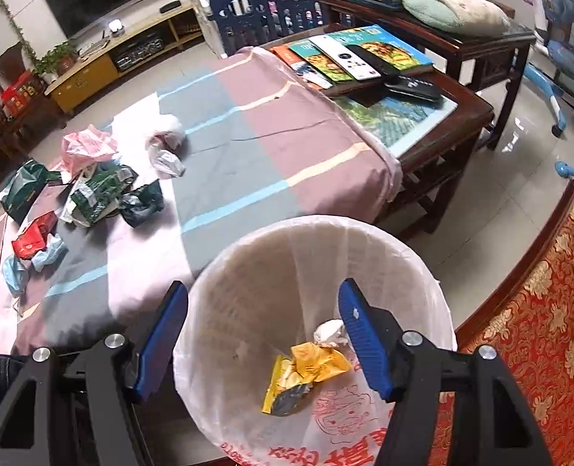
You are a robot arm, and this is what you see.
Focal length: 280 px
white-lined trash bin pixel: <402, 250>
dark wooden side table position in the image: <473, 43>
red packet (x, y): <32, 239>
